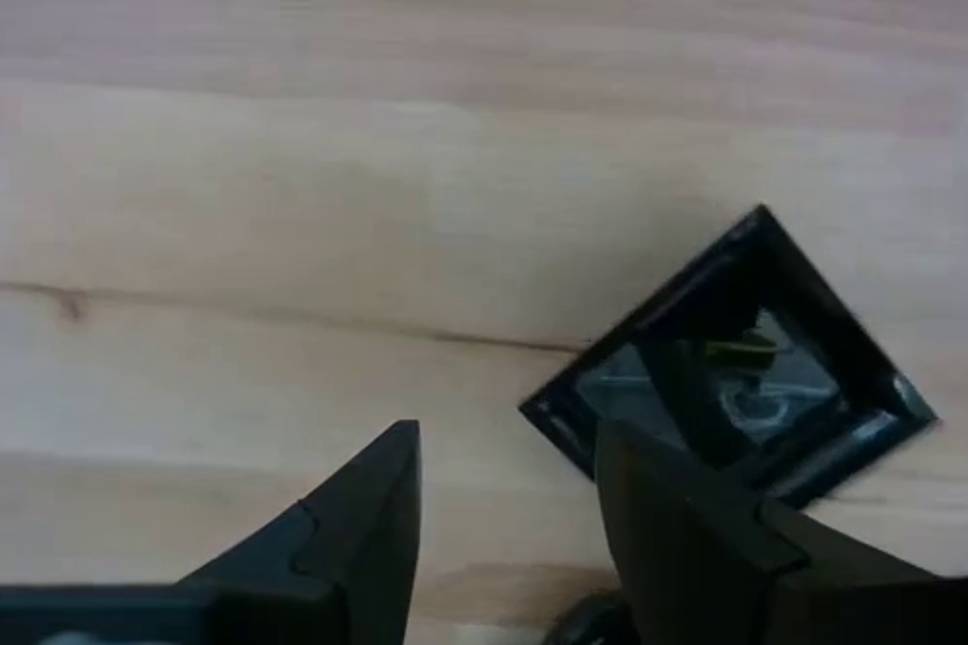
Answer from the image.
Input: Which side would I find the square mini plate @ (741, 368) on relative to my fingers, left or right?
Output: Right.
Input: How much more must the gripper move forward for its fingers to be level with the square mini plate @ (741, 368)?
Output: ~2.8 cm.
